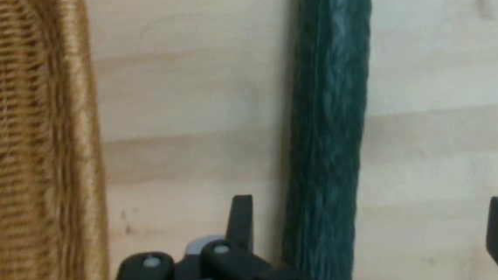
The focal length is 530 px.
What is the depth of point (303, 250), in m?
0.254
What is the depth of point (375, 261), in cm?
27.7
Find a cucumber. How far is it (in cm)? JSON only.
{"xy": [330, 74], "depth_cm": 26.1}
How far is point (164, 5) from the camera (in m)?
0.308
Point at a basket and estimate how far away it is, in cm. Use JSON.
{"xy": [53, 213], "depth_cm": 28.1}
